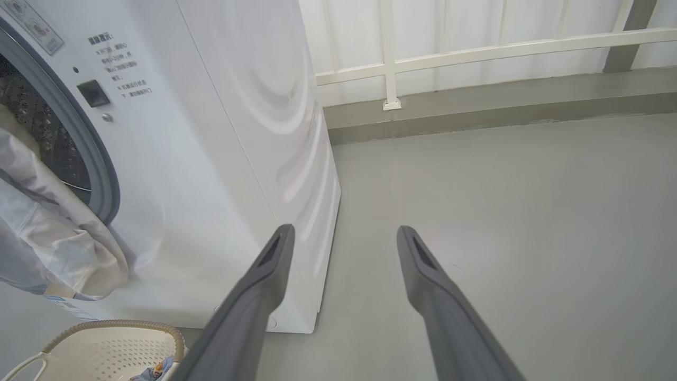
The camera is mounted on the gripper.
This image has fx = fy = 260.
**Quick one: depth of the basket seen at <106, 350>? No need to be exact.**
44 centimeters

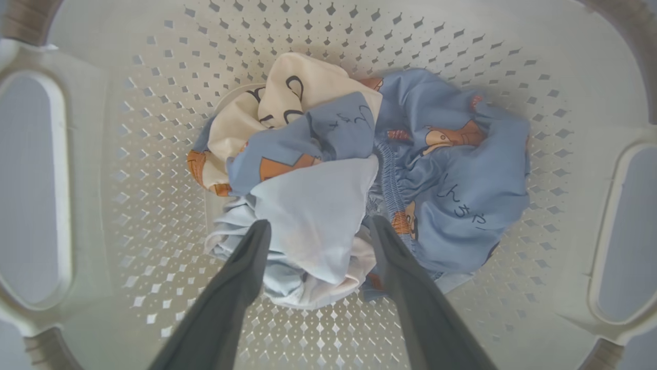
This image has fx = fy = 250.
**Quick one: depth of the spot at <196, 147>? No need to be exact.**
20 centimeters

